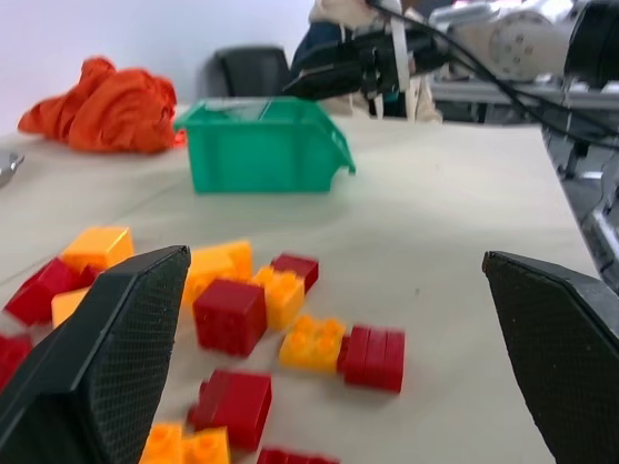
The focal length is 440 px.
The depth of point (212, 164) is 18.1 inches.
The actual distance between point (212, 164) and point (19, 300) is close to 9.5 inches.
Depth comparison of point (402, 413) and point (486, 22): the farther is point (486, 22).
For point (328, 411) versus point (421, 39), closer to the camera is point (328, 411).
